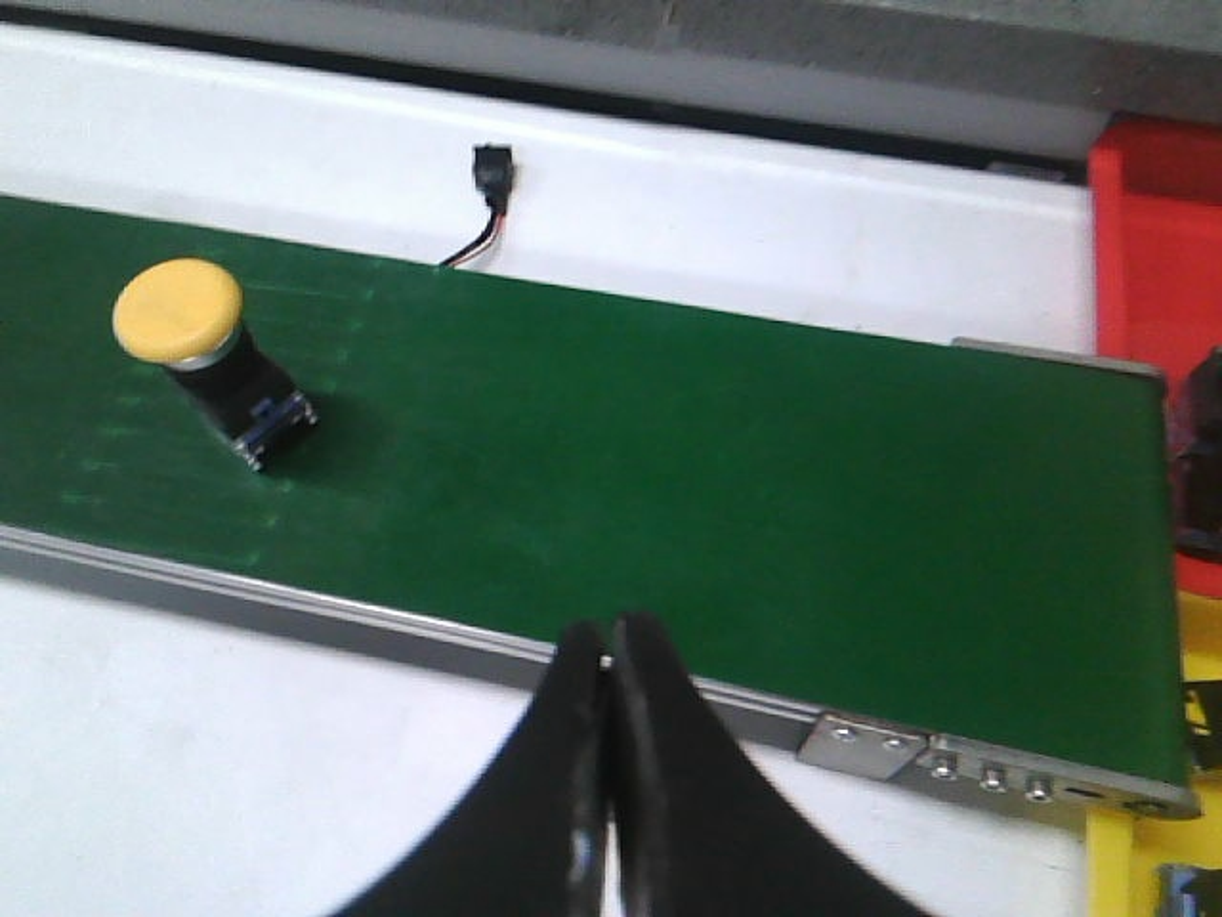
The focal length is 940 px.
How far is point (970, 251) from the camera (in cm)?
46.6
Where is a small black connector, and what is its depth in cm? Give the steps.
Position in the image: (493, 161)
Edge pixels: (493, 146), (493, 211)
Size in the image = 211 − 146 = 65 px
Physical size ≈ 3.5 cm
Distance = focal length × physical size ÷ size in the image = 940 × 3.5 ÷ 65 = 50.6 cm
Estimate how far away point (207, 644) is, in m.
0.38
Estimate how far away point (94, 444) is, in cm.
34.9
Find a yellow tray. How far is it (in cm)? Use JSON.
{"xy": [1127, 849], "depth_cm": 30.6}
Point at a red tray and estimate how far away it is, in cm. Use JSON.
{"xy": [1156, 170], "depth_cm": 46.5}
